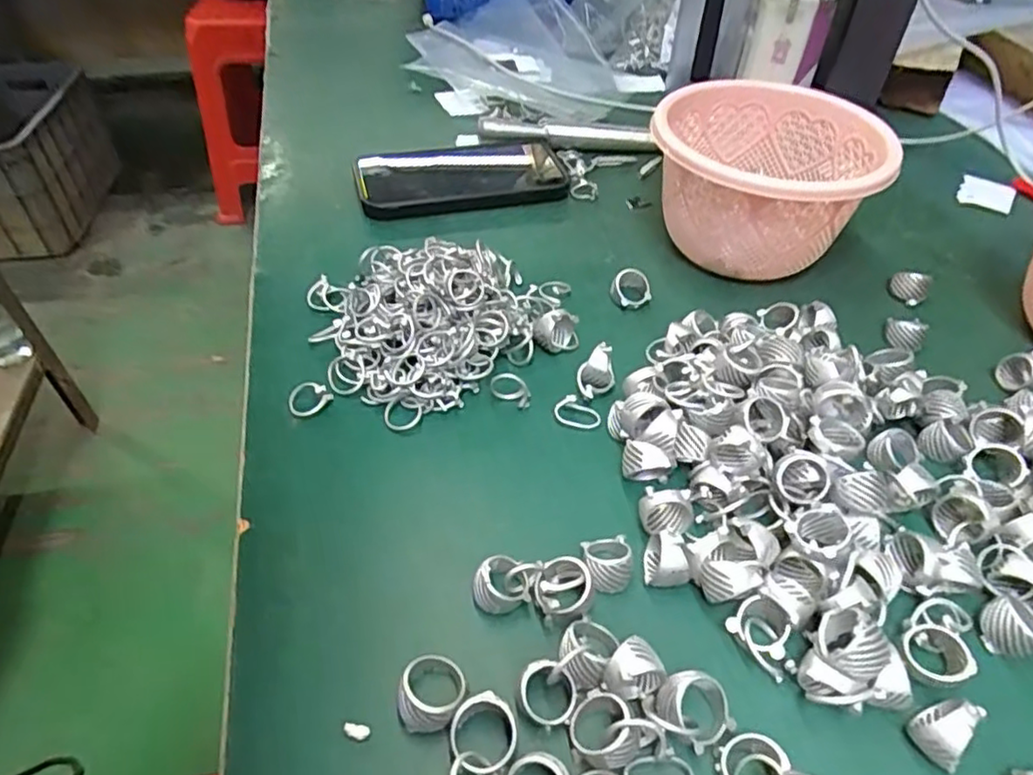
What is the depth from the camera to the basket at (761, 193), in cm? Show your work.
Edges: (662, 174), (900, 174)
Physical span across the view: about 16.1 cm
Span in pixels = 900 - 662 = 238 px
Focal length: about 660 px
Distance from the camera = focal length * physical span / span in pixels = 660 * 16.1 / 238 = 44.6 cm
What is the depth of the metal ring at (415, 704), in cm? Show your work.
Edges: (429, 653), (429, 734)
Physical span across the view: about 3.0 cm
Span in pixels = 734 - 653 = 81 px
Distance from the camera = focal length * physical span / span in pixels = 660 * 3.0 / 81 = 24.4 cm
